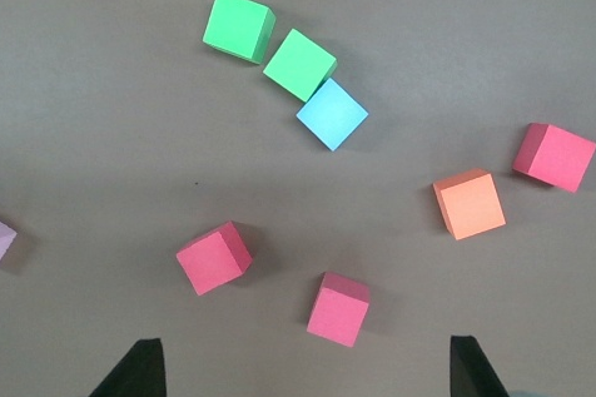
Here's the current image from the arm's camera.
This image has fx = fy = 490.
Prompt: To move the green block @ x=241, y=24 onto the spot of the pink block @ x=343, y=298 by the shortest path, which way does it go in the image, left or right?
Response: right

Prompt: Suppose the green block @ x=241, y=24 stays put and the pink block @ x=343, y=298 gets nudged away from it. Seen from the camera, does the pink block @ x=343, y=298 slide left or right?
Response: right

